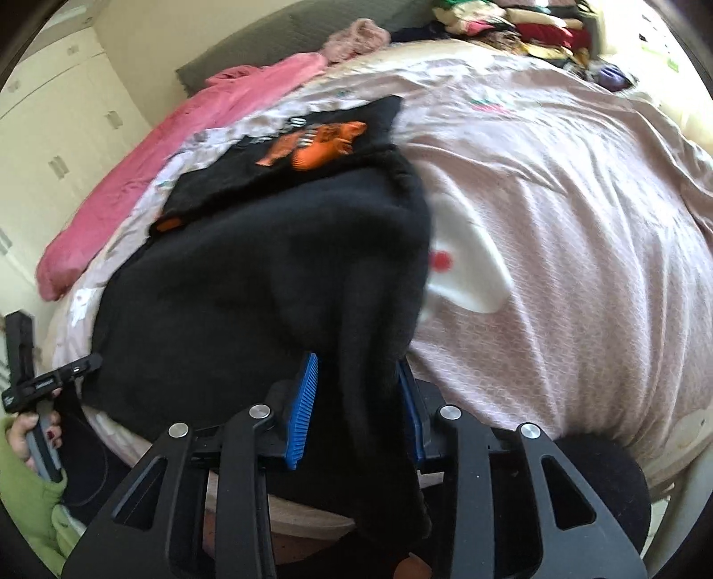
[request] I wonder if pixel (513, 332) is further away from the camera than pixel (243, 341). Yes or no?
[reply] no
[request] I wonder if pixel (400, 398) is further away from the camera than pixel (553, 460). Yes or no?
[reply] yes
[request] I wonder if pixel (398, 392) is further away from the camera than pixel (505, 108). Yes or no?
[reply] no
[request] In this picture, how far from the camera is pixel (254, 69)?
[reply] About 112.6 centimeters from the camera.
